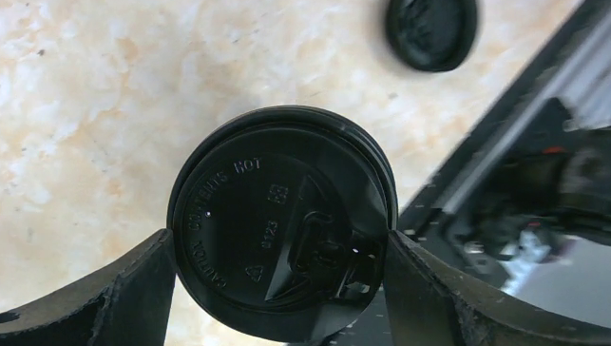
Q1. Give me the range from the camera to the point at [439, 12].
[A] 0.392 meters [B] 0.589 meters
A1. [A]

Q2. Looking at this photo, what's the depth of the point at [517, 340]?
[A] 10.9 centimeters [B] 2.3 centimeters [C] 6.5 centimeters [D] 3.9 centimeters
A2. [C]

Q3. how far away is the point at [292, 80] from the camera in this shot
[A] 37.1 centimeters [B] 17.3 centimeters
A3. [A]

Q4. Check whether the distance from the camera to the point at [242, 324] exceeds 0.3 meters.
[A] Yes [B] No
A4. [B]

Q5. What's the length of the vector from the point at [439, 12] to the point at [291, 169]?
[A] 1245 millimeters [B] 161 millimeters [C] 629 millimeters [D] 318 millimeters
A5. [D]

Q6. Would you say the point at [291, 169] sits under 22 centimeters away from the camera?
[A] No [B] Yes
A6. [B]

